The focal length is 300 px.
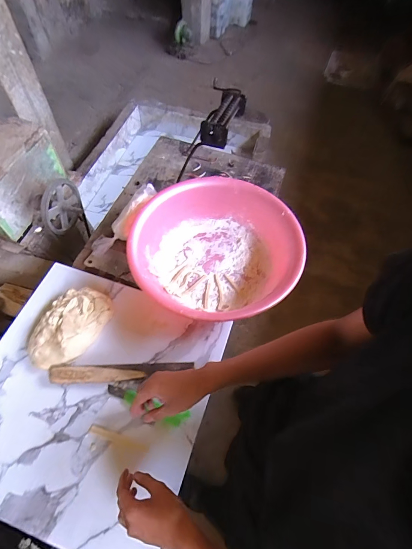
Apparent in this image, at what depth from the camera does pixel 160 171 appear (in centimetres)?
101.1

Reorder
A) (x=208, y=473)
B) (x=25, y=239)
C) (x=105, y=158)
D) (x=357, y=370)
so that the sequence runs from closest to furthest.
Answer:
(x=357, y=370), (x=25, y=239), (x=208, y=473), (x=105, y=158)

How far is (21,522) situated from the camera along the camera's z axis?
0.521m

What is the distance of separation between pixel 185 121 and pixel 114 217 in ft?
5.744

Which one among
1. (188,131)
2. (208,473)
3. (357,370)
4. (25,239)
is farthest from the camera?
(188,131)

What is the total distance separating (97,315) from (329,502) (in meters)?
0.571

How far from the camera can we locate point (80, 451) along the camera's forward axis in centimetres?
57.5

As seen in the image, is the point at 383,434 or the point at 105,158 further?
the point at 105,158

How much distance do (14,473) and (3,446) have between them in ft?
0.182

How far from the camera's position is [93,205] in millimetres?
2023

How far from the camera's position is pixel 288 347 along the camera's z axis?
466 millimetres

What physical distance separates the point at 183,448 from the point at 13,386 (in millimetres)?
387

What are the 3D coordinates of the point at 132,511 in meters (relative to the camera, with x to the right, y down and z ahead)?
(-0.108, 0.348, 0.433)

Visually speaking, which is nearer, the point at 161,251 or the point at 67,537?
the point at 67,537

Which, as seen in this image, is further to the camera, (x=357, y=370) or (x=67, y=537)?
(x=67, y=537)

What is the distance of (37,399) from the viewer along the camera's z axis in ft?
2.040

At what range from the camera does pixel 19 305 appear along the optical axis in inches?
44.16

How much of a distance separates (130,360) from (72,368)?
11.8 cm

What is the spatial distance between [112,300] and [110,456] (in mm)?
338

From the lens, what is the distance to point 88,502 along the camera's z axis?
534mm

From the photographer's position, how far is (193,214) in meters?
0.883

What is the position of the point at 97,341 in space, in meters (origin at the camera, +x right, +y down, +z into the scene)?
(-0.245, 0.152, 0.669)

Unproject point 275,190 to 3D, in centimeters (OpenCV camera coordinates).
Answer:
(23.3, -28.4, 99.4)
